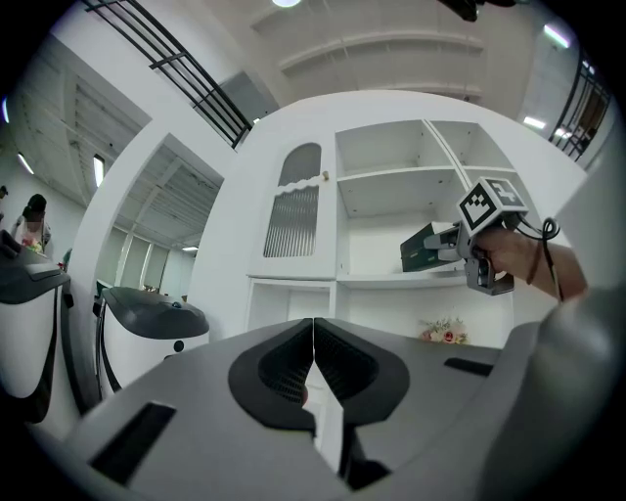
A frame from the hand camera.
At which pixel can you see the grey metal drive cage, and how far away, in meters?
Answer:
The camera can't see the grey metal drive cage from here.
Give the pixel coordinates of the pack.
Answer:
(413,253)
